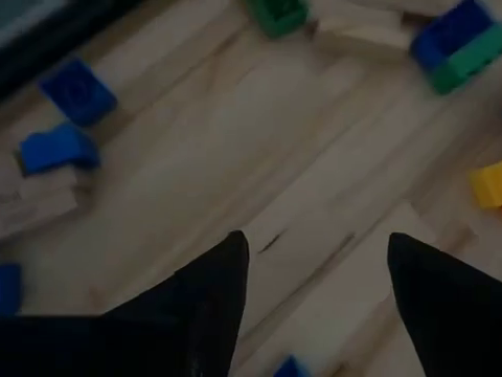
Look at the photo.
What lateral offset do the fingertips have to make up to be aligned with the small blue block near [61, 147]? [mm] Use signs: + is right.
-154
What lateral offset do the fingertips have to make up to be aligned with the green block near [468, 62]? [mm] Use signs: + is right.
+125
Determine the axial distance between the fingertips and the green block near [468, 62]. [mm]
182
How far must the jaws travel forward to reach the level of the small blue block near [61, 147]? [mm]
108
